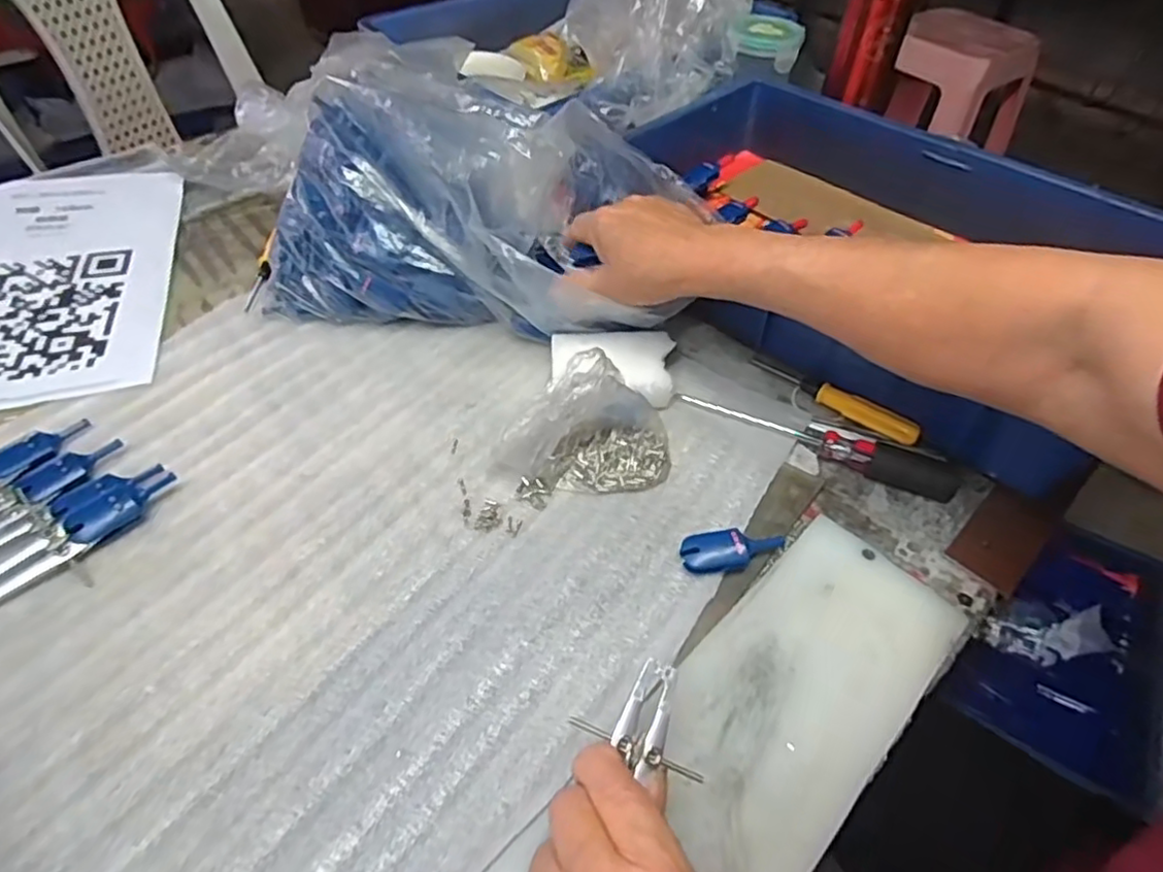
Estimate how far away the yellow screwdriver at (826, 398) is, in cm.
45.3
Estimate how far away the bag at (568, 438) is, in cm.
39.9
